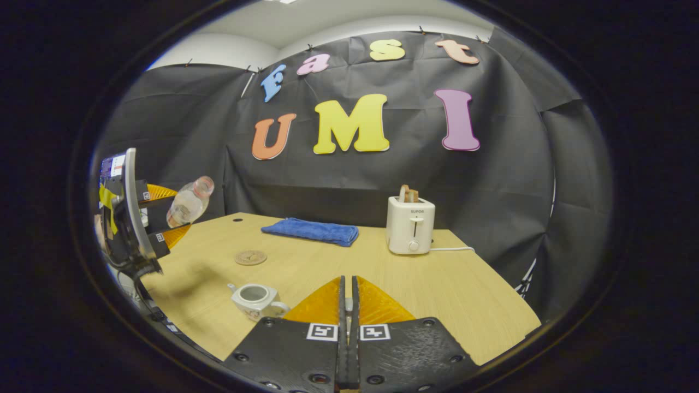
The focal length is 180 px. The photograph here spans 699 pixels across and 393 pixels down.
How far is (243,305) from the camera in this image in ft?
0.506

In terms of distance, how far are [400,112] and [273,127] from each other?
0.683 metres

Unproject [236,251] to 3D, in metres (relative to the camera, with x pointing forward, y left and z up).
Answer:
(0.406, 0.334, -0.169)

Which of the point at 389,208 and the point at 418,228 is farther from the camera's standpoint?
the point at 389,208

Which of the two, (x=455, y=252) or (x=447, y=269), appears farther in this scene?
(x=455, y=252)

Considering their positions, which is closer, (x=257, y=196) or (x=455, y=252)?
(x=455, y=252)

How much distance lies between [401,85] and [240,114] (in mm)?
1088

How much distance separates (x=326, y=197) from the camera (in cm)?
73.7

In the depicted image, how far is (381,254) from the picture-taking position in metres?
0.462

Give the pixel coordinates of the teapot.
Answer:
(254, 299)

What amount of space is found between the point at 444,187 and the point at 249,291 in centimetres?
66.4

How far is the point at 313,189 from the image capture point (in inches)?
29.63

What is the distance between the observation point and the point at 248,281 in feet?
0.923

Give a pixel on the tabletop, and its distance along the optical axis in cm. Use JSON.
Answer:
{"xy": [464, 295], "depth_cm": 23.0}

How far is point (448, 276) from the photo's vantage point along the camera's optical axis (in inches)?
12.23

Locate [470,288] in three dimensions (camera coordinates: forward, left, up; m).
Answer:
(0.245, -0.242, -0.200)

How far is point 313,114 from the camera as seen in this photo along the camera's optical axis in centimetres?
74.6

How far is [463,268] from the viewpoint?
330 mm

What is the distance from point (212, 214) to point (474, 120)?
1456 millimetres
